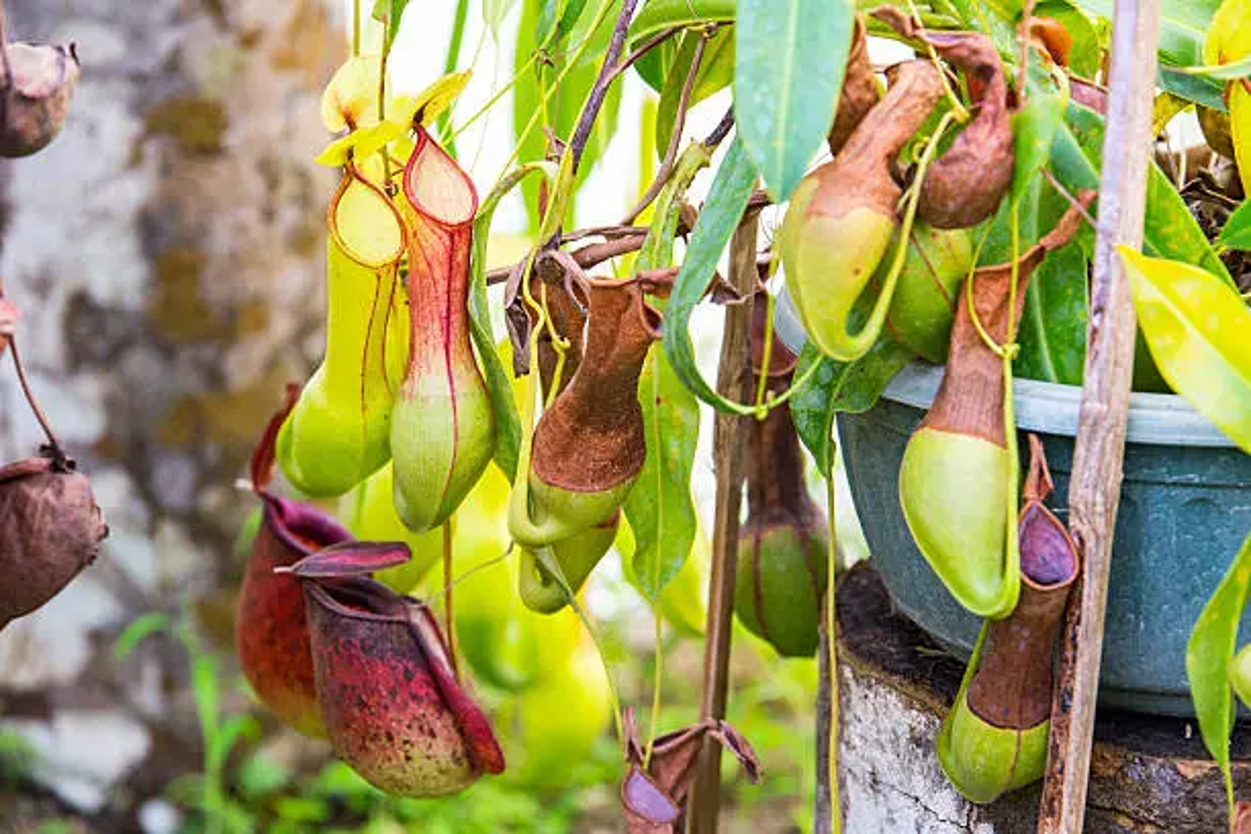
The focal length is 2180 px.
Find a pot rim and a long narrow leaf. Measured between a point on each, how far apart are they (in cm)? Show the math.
Pot rim: pixel (1041, 401), depth ≈ 65.7 cm
Long narrow leaf: pixel (1217, 661), depth ≈ 61.4 cm
Gap in the image plane ≈ 8.4 cm
Depth gap = 65.7 - 61.4 = 4.3 cm
Straight-line distance = √(gap in the image plane² + depth gap²) = √(8.4² + 4.3²) = 9.4 cm
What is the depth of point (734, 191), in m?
0.67
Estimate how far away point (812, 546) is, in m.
0.89
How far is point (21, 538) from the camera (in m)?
0.73
